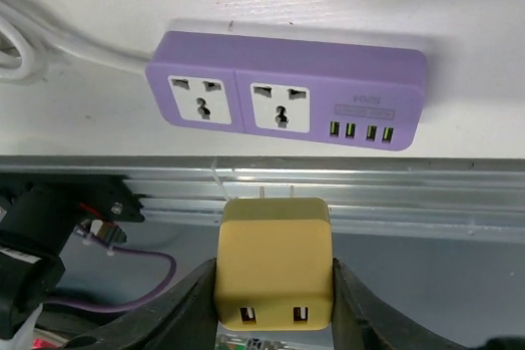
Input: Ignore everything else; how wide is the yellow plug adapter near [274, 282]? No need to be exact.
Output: Roughly 4 centimeters
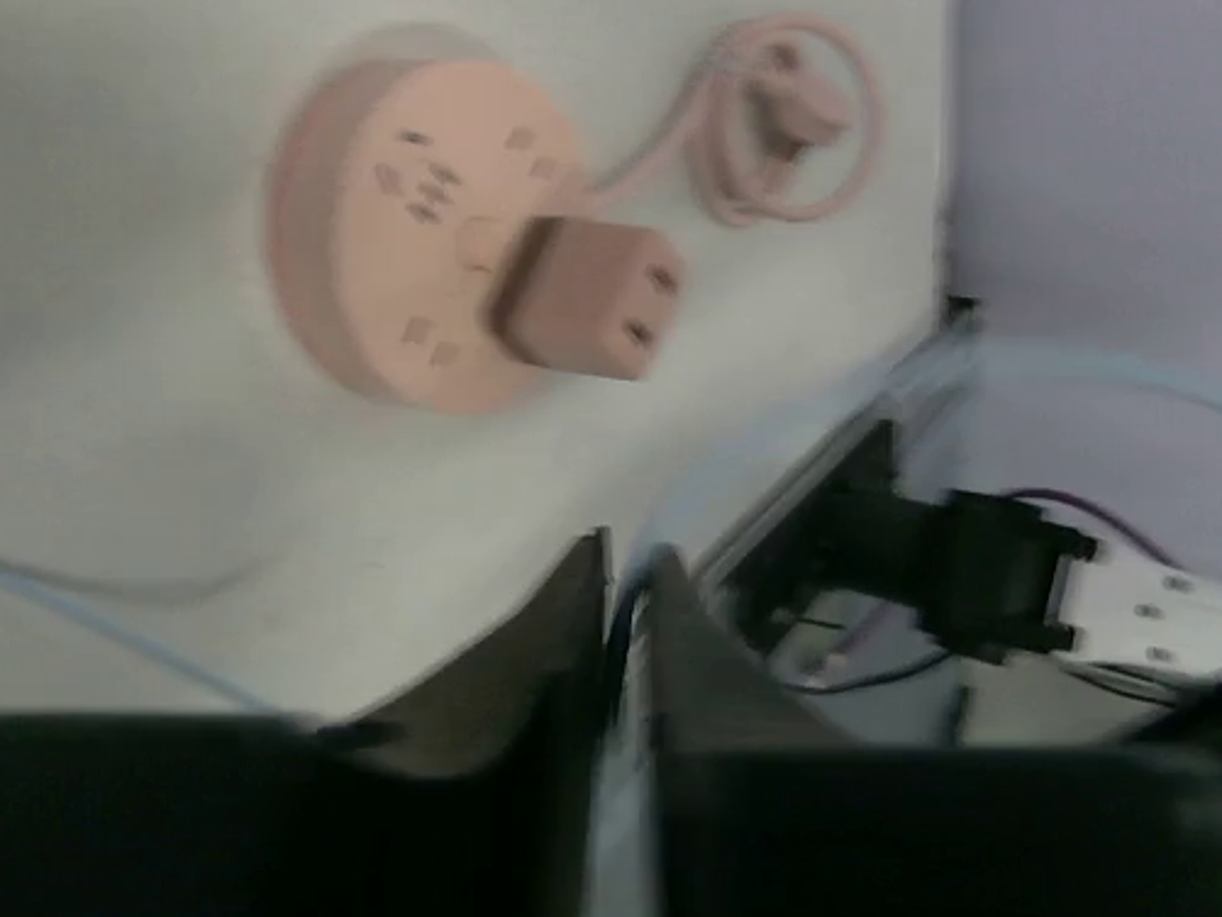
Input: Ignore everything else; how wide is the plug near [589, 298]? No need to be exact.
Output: Roughly 5 centimeters
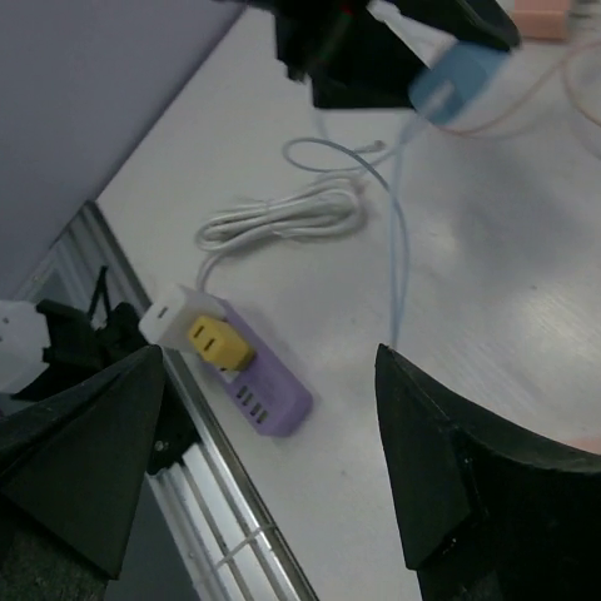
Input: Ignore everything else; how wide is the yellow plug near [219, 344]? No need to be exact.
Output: Roughly 4 centimeters
